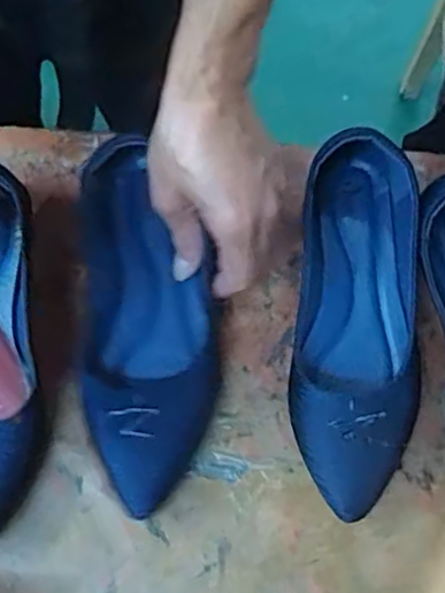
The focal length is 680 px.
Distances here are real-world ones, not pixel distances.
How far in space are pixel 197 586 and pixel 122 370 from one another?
6.05 inches

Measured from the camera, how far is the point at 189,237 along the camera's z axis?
0.468 meters

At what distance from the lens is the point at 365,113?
1434 millimetres

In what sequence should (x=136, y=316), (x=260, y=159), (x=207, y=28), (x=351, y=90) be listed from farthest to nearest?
(x=351, y=90), (x=136, y=316), (x=260, y=159), (x=207, y=28)

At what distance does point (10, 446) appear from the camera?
0.436 m

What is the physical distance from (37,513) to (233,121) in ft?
0.946

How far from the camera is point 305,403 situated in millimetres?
446

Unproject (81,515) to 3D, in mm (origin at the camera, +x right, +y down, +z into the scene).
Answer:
(-96, 149, 453)

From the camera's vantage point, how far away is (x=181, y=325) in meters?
0.487

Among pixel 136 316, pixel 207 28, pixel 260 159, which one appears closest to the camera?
pixel 207 28

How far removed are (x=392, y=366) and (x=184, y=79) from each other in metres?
0.236

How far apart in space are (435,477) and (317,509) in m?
0.083

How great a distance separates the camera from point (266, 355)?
49.1cm

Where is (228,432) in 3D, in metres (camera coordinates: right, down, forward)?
(0.004, 0.095, 0.472)

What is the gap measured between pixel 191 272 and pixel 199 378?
2.97 inches

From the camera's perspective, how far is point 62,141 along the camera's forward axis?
548 millimetres

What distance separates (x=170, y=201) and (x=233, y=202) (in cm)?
4.4

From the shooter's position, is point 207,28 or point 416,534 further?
point 416,534

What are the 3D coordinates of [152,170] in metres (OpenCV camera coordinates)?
(-0.045, -0.080, 0.447)

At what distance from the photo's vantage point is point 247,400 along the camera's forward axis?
478mm

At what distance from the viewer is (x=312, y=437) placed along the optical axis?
17.32 inches

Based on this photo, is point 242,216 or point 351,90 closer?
point 242,216
